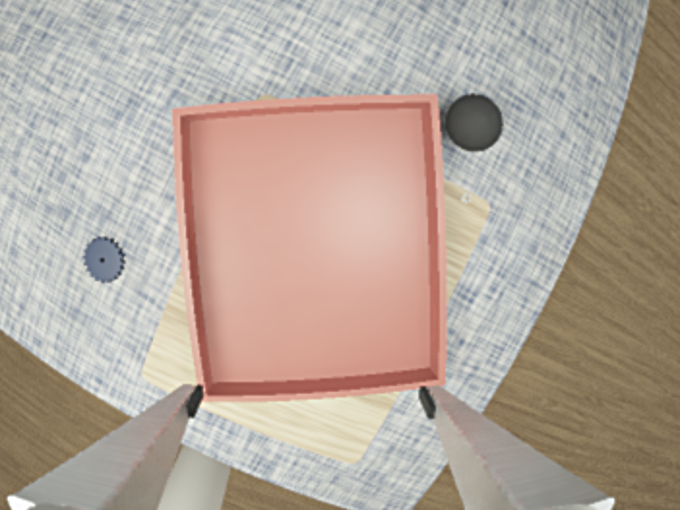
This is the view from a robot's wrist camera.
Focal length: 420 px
Along the gripper's pointing direction, the gear at pixel [105, 266] lies ahead of the fingertips by 26.9 centimeters.
Measured sideways from the fingers, the position of the gear at pixel [105, 266] is 22.1 centimeters left.
The arm's lateral step to align the jaws with the ball at pixel [473, 123] is 15.0 centimeters right.
